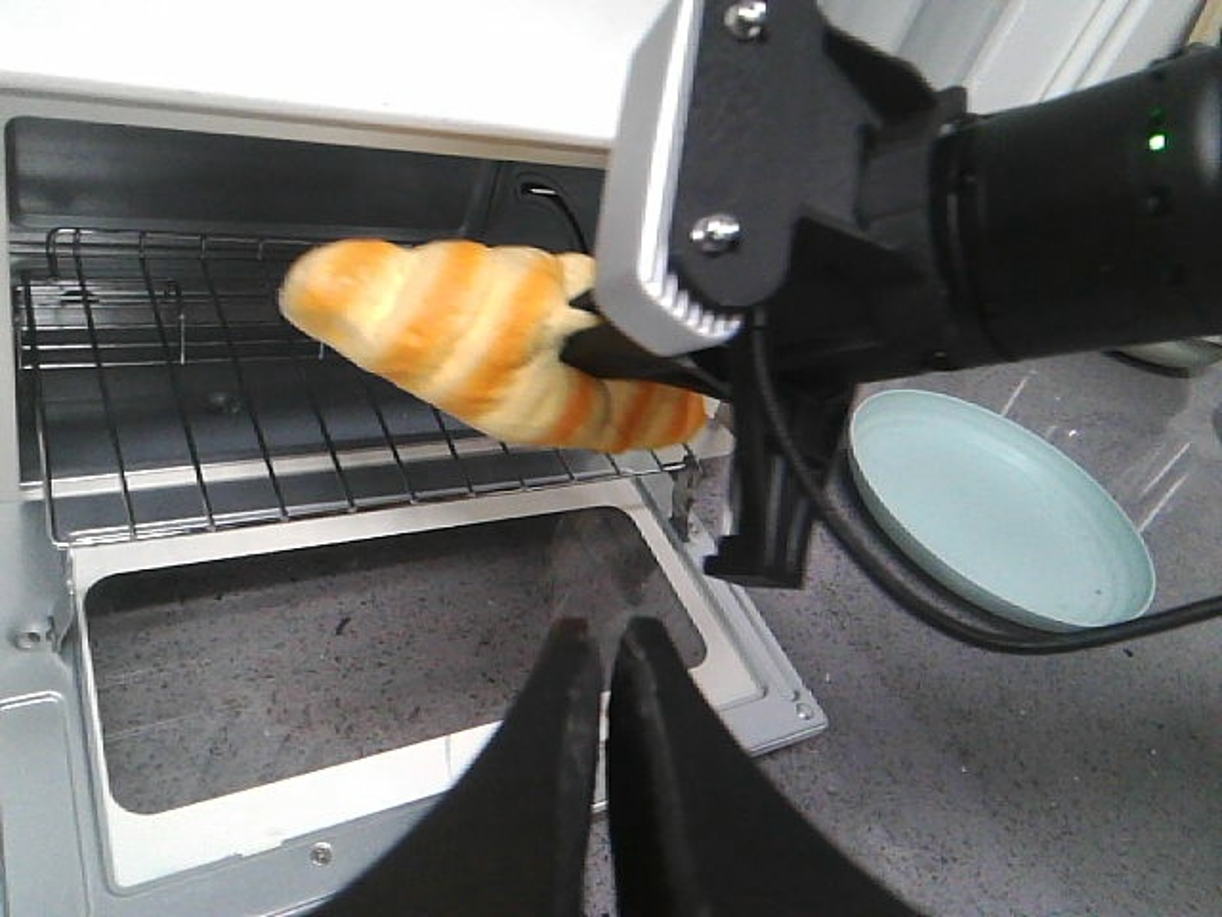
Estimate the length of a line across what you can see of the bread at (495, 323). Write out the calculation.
Real size ≈ 6.0 cm
Endpoints: (484, 431), (503, 247)
Apparent size = √((503 - 484)² + (431 - 247)²) = 185 px
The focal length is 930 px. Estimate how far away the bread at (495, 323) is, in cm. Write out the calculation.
Depth = focal length × real size / apparent size = 930 × 6.0 / 185 = 30.2 cm
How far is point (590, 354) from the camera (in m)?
0.292
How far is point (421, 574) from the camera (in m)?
0.403
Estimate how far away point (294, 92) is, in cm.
26.9
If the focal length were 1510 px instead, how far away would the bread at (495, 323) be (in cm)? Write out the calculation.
Depth = focal length × real size / apparent size = 1510 × 6.0 / 185 = 49.0 cm
